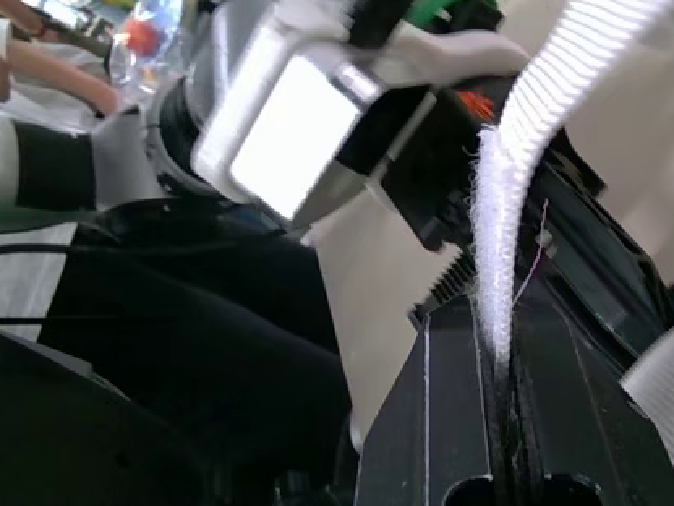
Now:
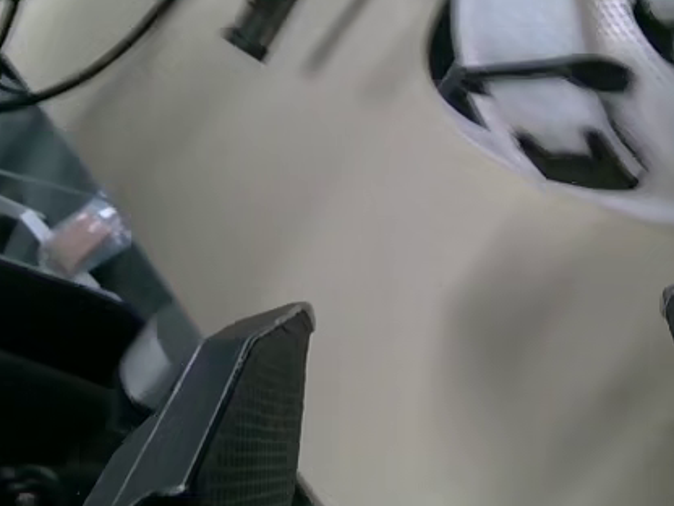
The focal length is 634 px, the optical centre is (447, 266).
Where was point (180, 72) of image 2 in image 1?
[403, 241]
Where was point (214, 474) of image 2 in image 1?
on the gripper
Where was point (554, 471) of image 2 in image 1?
out of view
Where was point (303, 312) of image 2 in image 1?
on the gripper
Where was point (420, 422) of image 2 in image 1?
out of view
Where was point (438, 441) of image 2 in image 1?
out of view
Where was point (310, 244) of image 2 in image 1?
hidden
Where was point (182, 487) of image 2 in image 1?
on the gripper
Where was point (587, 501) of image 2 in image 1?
out of view
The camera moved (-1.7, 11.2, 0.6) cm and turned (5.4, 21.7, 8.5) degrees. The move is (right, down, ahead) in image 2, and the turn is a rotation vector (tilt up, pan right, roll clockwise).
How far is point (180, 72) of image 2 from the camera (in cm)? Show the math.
In image 1: (403, 241)
Lens distortion: small
With the camera's turn undone = (403, 241) rotated by (-5.4, -21.7, -8.5) degrees = (144, 329)
Disparity in y = 329 - 72 = 257 px
Pixels from centre = 329 - 266 = 63 px
Depth = (focal length * move down - pixels from centre * move ahead) / disparity = (634 * 11.2 - 63 * 0.6) / 257 = (7100.8 - 37.8) / 257 = 7063 / 257 = 27.5 cm
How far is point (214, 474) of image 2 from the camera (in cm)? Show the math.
In image 1: it moves with the camera, so can't triangulate
Depth ≈ 6.3 cm
